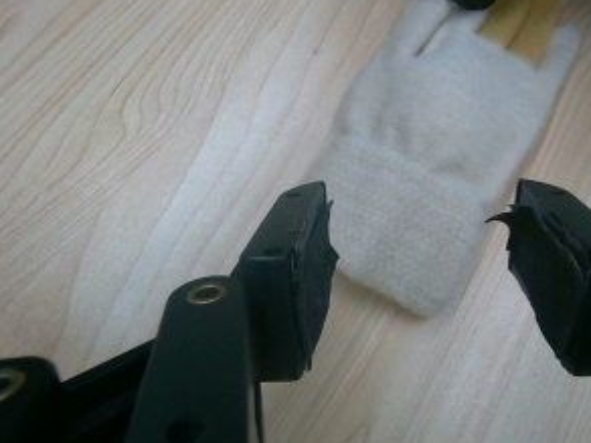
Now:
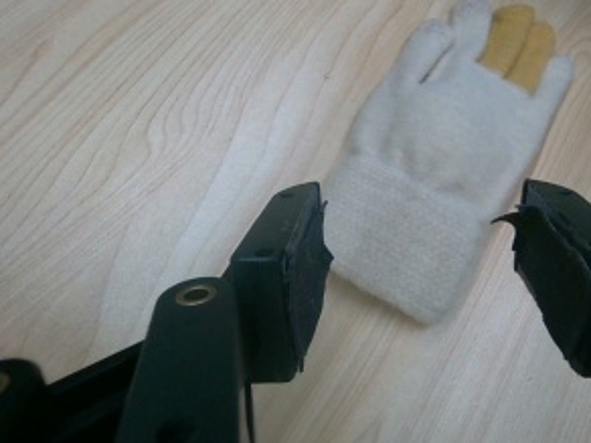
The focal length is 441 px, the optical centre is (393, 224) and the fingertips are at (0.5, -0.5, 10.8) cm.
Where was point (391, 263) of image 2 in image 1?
[385, 252]
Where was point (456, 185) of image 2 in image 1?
[455, 164]
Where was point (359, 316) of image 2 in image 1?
[349, 308]
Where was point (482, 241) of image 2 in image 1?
[484, 226]
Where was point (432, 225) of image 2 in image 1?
[429, 209]
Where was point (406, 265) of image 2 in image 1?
[401, 253]
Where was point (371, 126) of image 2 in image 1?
[362, 103]
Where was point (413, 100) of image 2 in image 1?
[408, 74]
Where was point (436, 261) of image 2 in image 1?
[434, 248]
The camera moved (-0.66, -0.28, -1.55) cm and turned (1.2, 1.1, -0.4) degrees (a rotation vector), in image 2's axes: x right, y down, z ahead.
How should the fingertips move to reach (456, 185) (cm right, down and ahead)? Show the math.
In image 1: (455, 164)
Lens distortion: small, but there's too little parallax to triangulate reliably
Depth by eye: about 19.9 cm
Right of the camera = (x - centre x) * depth / focal length = (456 - 393) * 19.9 / 441 = 2.8 cm
Down from the camera = (y - centre y) * depth / focal length = (185 - 224) * 19.9 / 441 = -1.8 cm
From the fingertips = (right, down, depth) - fingertips = (2.8, -1.8, 19.9) - (0.5, -0.5, 10.8) = (2.3, -1.3, 9.1) cm
If I closed now, would that point be between the fingertips? no
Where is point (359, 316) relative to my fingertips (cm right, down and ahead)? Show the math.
In image 1: (349, 308)
Lens distortion: small
Without the rotation = (349, 308) rotated by (-1.2, -1.1, 0.4) degrees = (340, 317)
Parallax in x = 340 - 359 = -19 px
Pixels from centre = 340 - 393 = -53 px
Depth = (focal length * move right - pixels from centre * move ahead) / parallax = (441 * (-0.66) - (-53) * (-1.55)) / (-19) = (-291.06 - 82.15) / (-19) = -373.21 / (-19) = 19.6 cm
Right of the camera = (x - centre x) * depth / focal length = (359 - 393) * 19.6 / 441 = -1.5 cm
Down from the camera = (y - centre y) * depth / focal length = (316 - 224) * 19.6 / 441 = 4.1 cm
From the fingertips = (right, down, depth) - fingertips = (-1.5, 4.1, 19.6) - (0.5, -0.5, 10.8) = (-2.0, 4.6, 8.8) cm
If I closed now, would that point be between the fingertips? no
